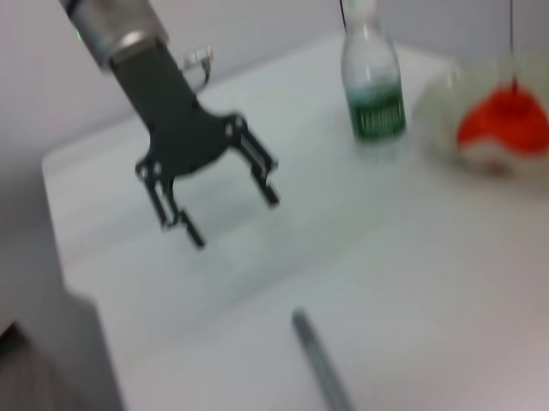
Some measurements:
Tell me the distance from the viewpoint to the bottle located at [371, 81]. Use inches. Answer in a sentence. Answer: From where the picture was taken, the bottle located at [371, 81] is about 20.8 inches away.
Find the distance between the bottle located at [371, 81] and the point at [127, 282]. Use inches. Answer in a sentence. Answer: The point at [127, 282] lies at a distance from the bottle located at [371, 81] of about 12.6 inches.
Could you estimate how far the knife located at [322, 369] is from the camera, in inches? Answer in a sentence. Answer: The distance between the lens and the knife located at [322, 369] is 14.9 inches.
